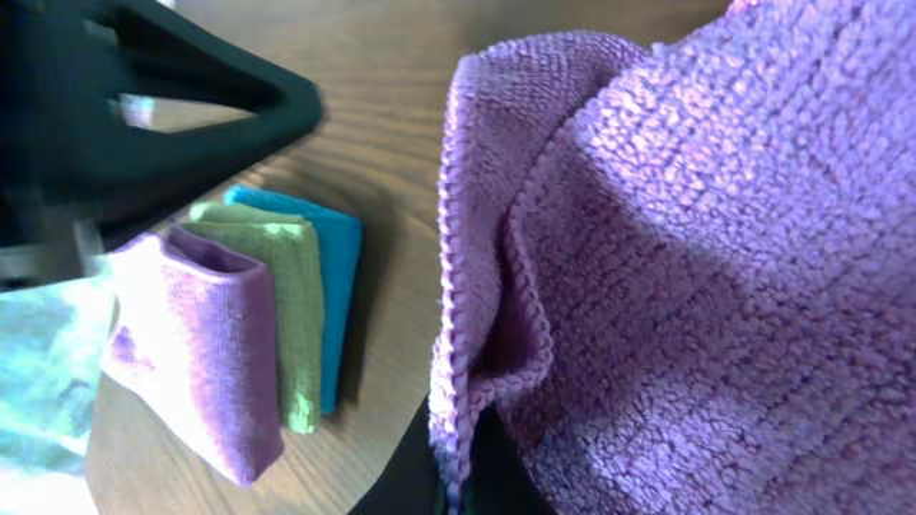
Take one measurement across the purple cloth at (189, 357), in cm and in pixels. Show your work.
Actual size ≈ 12.9 cm
Edges: (182, 229), (195, 452)
Apparent size = √((195 − 182)² + (452 − 229)²) = 223 px
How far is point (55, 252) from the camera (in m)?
0.110
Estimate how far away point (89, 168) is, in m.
0.102
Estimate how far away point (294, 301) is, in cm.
24.8
